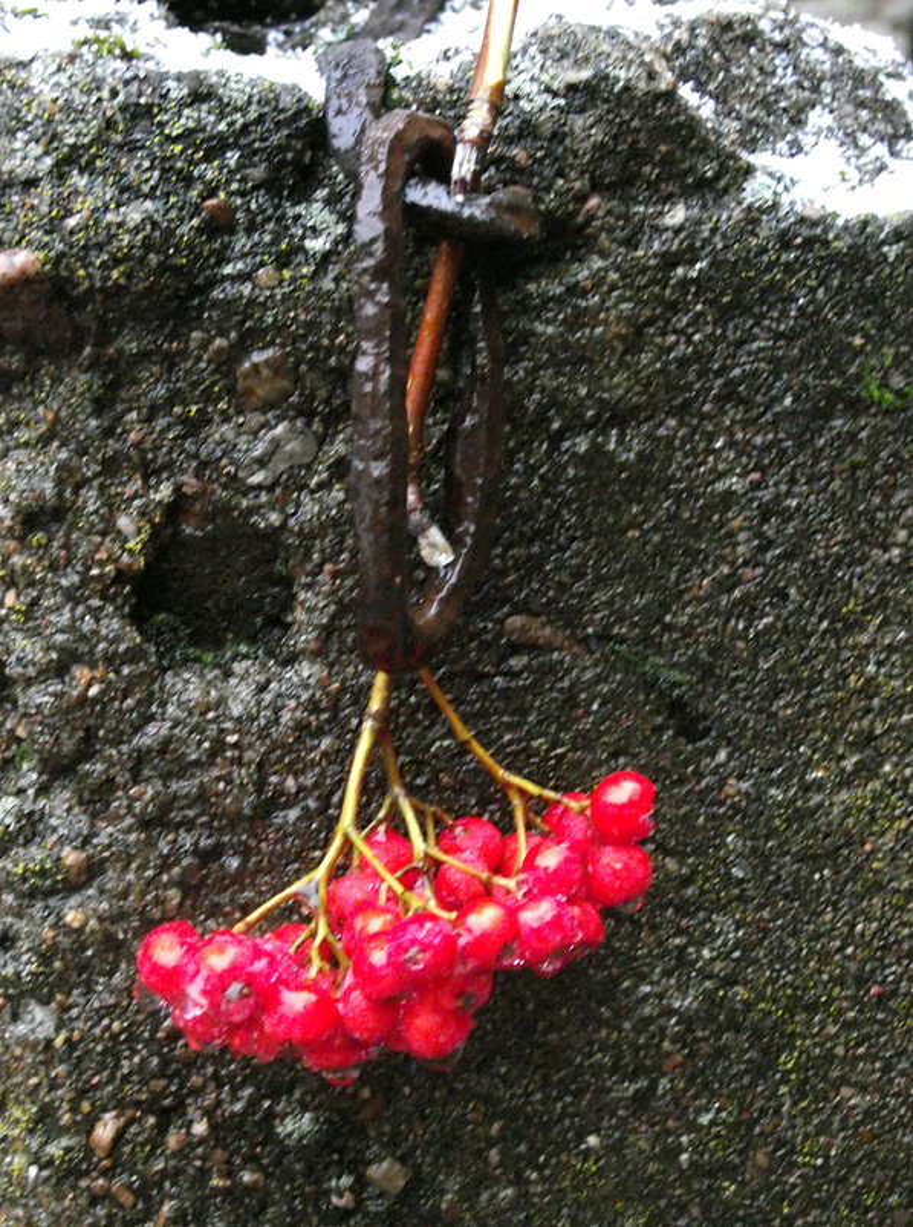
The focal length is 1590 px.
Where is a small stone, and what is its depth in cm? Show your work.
Position in the image: (279, 453)
Edge pixels: (245, 479), (311, 432)
Apparent size = sqrt((311 - 245)**2 + (479 - 432)**2) = 81 px
Physical size ~ 1.2 cm
Depth = focal length * physical size / apparent size = 1590 * 1.2 / 81 = 23.6 cm
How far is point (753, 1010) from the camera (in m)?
0.247
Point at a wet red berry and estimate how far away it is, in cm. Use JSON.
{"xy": [168, 960], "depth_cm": 20.3}
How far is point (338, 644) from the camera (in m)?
0.236
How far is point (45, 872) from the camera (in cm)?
22.8
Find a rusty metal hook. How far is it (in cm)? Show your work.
Position in the image: (389, 413)
Edge pixels: (398, 110), (421, 657)
Apparent size = sqrt((421 - 398)**2 + (657 - 110)**2) = 547 px
Physical size ~ 7.1 cm
Depth = focal length * physical size / apparent size = 1590 * 7.1 / 547 = 20.6 cm
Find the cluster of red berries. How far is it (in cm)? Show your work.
Position in the image: (418, 946)
Edge pixels: (184, 1028), (652, 826)
Apparent size = sqrt((652 - 184)**2 + (1028 - 826)**2) = 510 px
Physical size ~ 6.5 cm
Depth = focal length * physical size / apparent size = 1590 * 6.5 / 510 = 20.3 cm
